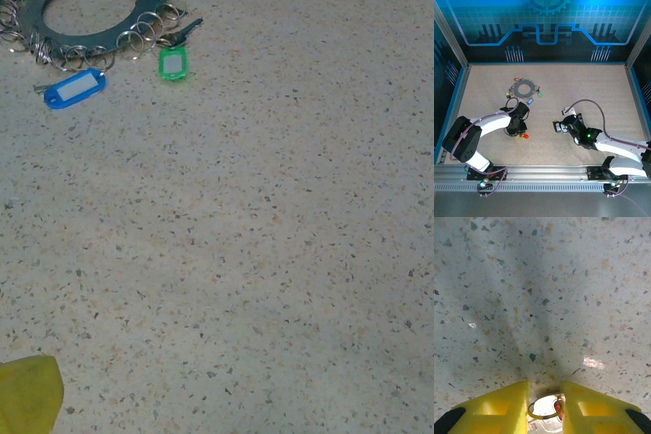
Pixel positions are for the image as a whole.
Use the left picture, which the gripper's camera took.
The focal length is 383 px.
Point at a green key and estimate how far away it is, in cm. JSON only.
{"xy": [171, 62], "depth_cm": 30.8}
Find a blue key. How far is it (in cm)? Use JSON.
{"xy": [77, 88], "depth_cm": 29.3}
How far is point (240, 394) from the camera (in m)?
0.19
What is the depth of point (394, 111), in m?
0.29
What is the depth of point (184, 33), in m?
0.33
